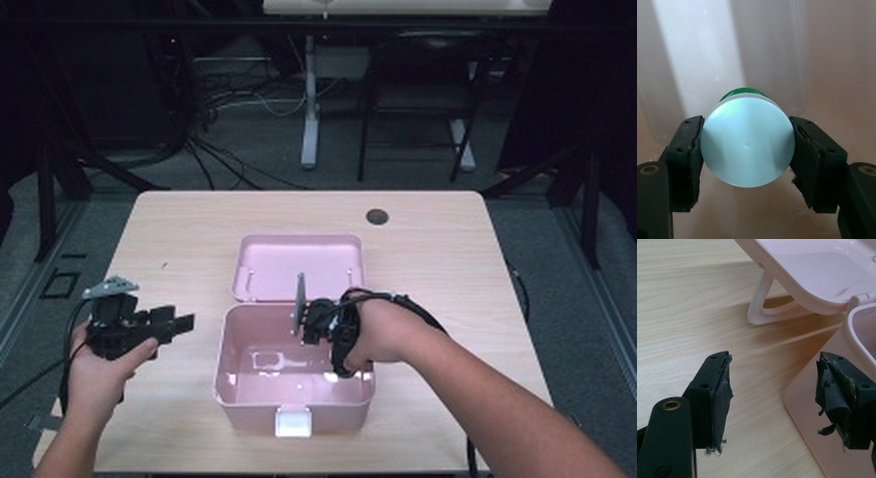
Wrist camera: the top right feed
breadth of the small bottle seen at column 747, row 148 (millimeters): 39
